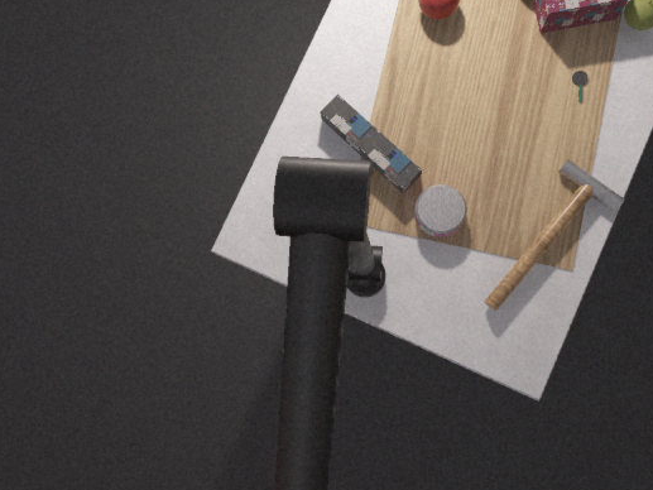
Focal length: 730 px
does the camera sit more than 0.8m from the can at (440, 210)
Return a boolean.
true
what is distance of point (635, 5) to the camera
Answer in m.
1.25m
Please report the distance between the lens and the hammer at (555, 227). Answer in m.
1.22m
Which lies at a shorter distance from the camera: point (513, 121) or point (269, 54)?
point (513, 121)
